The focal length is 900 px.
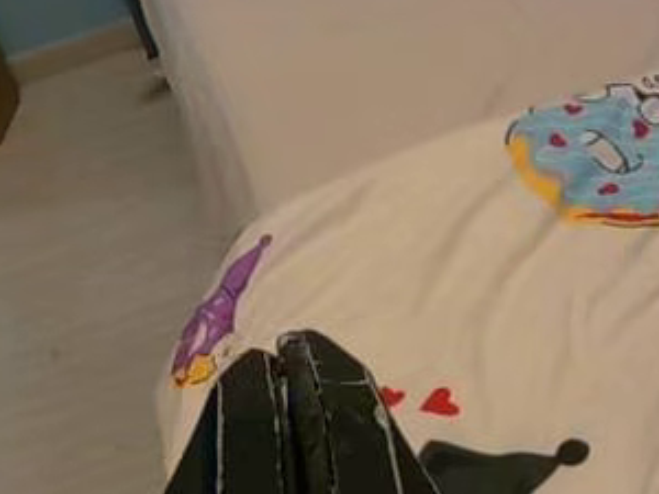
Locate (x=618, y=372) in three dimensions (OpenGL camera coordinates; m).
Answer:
(0.168, -0.074, -0.544)

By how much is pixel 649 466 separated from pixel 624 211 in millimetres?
196

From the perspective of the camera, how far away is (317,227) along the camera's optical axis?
2.131 feet

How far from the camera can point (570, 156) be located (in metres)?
0.661

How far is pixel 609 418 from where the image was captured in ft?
1.710

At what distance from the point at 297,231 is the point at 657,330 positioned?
245 mm

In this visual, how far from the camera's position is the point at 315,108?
2.626 ft

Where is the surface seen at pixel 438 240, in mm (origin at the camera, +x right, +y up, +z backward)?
(73, 4, -628)

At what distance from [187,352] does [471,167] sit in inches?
9.69

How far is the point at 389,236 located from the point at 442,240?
0.036 metres

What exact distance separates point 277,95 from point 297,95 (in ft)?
0.066

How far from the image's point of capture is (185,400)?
626 mm

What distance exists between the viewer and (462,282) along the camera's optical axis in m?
0.604

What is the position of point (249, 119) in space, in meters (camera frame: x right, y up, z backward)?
(-0.073, 0.114, -0.812)

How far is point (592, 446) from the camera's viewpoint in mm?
507

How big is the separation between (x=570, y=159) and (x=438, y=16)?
28.7cm

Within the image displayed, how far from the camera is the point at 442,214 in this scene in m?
0.642

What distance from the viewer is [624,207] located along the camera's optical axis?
0.633 m
